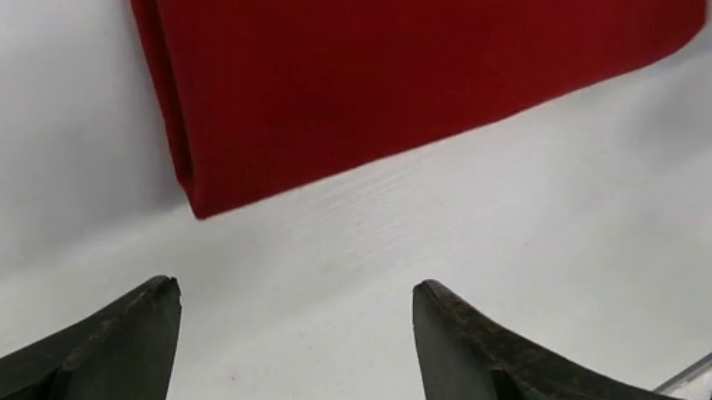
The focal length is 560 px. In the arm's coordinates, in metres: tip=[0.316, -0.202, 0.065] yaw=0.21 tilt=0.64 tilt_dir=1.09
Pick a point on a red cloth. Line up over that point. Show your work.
Red cloth: at (338, 19)
Going straight down, the gripper lands at: (236, 214)
Error right in the picture ~ 0.034 m
Error up in the picture ~ 0.062 m
Picture right, in the arm's axes = (cos(yaw), sin(yaw)) = (cos(0.21), sin(0.21)) = (0.978, 0.208)
Picture up, in the arm's axes = (-sin(yaw), cos(yaw)) = (-0.208, 0.978)
Move = error right * picture right + error up * picture up = 0.034 * (0.978, 0.208) + 0.062 * (-0.208, 0.978) = (0.020, 0.068) m
Target = tip + move = (0.316, -0.202) + (0.020, 0.068) = (0.336, -0.134) m
Length of the move = sqrt(0.020**2 + 0.068**2) = 0.071 m
Lined up to begin with (within 0.02 m)? 0.071 >= 0.02, so no
